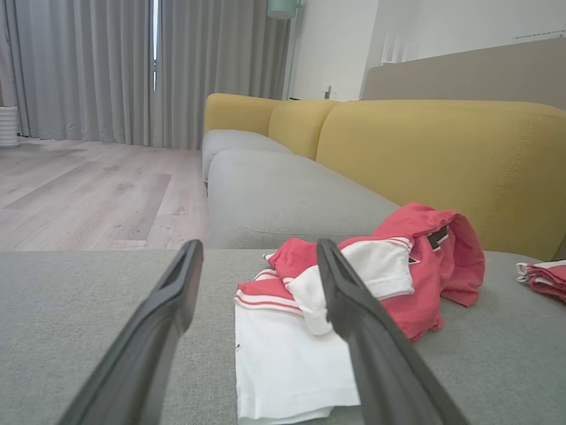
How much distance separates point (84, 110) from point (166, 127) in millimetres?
893

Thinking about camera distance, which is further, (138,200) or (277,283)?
(138,200)

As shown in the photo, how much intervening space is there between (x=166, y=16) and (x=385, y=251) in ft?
11.96

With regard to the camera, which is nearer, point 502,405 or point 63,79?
point 502,405

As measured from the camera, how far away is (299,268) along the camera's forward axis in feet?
1.13

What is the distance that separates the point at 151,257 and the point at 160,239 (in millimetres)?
893

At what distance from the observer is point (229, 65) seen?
3.30 m

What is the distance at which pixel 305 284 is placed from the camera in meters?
0.28

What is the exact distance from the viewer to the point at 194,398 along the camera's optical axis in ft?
0.63

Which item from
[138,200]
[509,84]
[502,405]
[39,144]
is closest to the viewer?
[502,405]

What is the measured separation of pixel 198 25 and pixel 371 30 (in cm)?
214.7

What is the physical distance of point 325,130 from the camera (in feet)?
5.32

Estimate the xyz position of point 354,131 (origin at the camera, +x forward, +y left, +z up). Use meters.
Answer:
(1.338, -0.318, 0.360)

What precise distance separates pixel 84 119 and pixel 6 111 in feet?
2.77

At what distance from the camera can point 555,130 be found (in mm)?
679

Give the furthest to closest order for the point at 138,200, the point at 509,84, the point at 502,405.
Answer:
the point at 138,200, the point at 509,84, the point at 502,405

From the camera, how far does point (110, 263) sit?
1.122 feet

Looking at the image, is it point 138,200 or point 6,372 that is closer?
point 6,372

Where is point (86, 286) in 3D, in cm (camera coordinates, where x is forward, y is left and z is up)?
(29.0, 21.2, -8.0)

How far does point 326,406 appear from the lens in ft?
0.65

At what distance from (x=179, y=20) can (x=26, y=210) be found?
268.8cm

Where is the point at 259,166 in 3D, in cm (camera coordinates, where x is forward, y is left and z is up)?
(109.9, 8.9, 17.3)

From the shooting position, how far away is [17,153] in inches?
87.66
